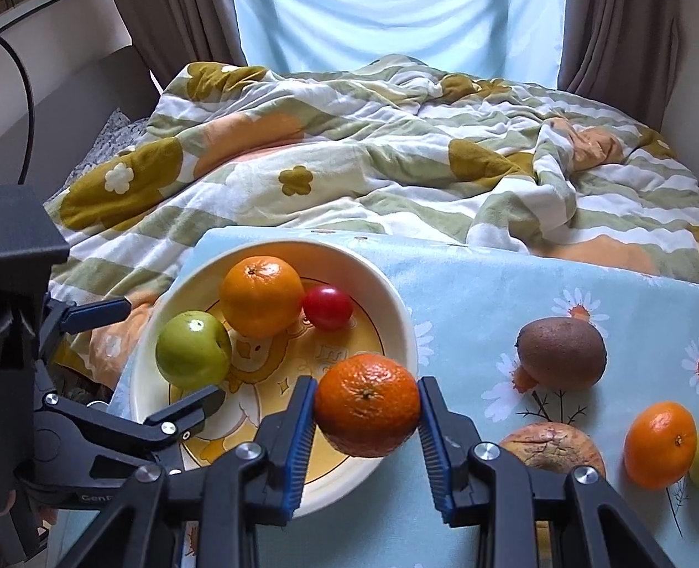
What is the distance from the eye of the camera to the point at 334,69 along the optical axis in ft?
4.045

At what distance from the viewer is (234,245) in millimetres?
324

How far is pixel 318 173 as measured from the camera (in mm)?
626

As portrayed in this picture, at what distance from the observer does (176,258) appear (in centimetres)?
59.2

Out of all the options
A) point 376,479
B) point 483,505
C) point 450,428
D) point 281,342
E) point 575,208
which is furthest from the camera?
point 575,208

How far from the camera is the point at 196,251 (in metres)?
0.325

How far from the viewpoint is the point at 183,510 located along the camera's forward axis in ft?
0.205

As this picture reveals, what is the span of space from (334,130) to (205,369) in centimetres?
69.8

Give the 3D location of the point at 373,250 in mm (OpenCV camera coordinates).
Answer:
(20, -28, 288)

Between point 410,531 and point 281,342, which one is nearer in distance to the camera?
point 410,531

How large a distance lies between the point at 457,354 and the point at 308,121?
69.9 cm

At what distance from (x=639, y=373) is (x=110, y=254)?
0.834m

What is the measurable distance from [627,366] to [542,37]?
1415mm

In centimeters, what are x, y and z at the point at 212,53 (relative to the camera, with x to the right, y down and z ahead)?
(-55.5, -92.8, 104.8)

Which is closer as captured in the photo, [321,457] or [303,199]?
[321,457]

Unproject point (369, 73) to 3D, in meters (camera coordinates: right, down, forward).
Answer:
(0.057, -0.697, 0.965)

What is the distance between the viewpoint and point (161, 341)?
0.193 meters

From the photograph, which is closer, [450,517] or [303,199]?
[450,517]

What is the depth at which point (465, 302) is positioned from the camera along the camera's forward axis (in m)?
0.245

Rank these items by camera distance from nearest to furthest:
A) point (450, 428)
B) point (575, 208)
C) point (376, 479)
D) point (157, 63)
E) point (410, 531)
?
1. point (450, 428)
2. point (410, 531)
3. point (376, 479)
4. point (575, 208)
5. point (157, 63)

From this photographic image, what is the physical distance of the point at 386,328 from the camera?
21.8 cm

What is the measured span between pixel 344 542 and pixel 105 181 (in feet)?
2.696

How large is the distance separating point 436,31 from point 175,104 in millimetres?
993
